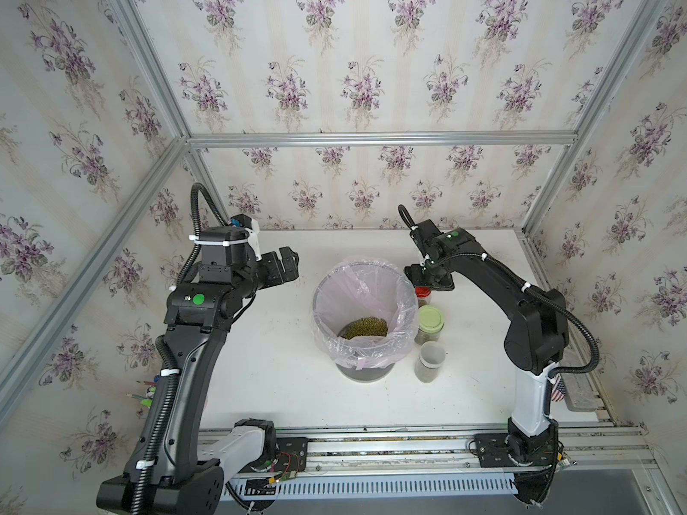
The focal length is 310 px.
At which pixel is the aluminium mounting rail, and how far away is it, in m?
(355, 450), 0.763 m
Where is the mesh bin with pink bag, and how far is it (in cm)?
(364, 317), 95.2 cm
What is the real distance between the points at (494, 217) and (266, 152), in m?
0.89
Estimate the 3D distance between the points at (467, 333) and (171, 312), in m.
0.79
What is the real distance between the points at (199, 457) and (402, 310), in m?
0.44
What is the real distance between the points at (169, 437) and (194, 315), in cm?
14.5
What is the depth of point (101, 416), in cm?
67.0
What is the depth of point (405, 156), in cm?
105.2
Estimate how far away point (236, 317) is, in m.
0.55
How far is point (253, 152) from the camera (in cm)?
101.9
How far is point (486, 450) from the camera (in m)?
0.75
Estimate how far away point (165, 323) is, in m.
0.42
